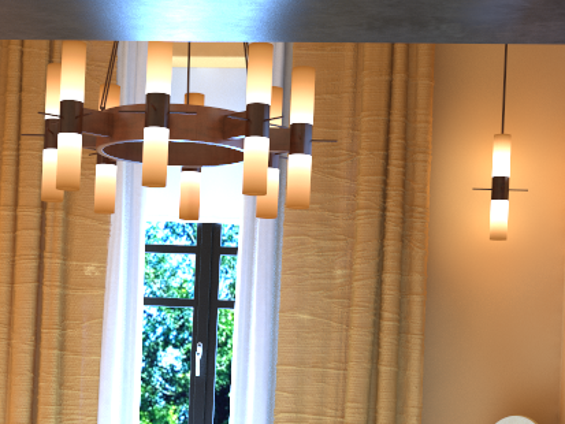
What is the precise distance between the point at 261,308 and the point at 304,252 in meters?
0.37

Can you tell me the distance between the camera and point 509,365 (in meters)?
6.41

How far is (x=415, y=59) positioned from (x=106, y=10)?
13.0 ft

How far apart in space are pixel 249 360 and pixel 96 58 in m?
1.82

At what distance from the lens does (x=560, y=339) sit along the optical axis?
6.42m

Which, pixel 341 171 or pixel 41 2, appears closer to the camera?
pixel 41 2

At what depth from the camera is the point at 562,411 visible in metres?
6.29

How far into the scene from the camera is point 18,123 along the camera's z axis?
257 inches

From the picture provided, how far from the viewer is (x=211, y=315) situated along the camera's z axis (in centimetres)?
677

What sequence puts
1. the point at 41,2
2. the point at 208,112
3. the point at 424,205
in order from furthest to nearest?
the point at 424,205 > the point at 208,112 > the point at 41,2

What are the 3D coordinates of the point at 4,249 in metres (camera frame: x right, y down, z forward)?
(-1.48, 0.20, 6.40)

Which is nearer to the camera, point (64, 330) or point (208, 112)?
point (208, 112)

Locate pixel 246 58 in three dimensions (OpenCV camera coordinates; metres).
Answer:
(-0.14, -0.59, 4.74)

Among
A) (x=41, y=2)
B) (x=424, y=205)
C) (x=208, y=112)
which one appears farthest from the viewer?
(x=424, y=205)

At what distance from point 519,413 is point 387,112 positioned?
67.1 inches

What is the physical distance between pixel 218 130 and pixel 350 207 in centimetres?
205

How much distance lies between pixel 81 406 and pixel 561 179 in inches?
110

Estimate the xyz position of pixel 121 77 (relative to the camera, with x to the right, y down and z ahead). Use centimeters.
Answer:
(-87, -72, 658)

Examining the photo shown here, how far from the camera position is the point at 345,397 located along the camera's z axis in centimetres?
630

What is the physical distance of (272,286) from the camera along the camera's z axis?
640cm

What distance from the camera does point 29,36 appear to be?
9.57 feet

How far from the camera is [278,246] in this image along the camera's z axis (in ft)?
21.3

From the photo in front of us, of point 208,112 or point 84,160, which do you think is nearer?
point 208,112
